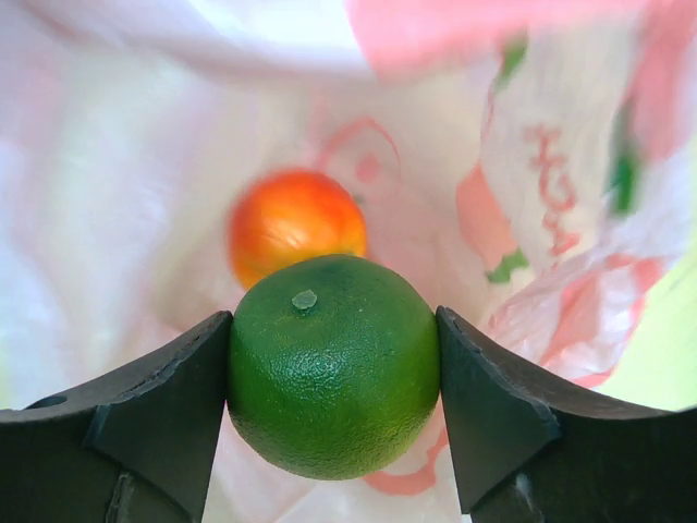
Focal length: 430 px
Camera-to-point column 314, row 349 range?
about 4.5 in
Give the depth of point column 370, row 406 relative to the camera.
about 4.4 in
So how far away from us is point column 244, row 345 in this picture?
about 4.9 in
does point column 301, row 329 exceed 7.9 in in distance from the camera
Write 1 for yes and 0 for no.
0
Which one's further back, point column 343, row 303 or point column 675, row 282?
point column 675, row 282
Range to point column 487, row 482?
about 3.7 in
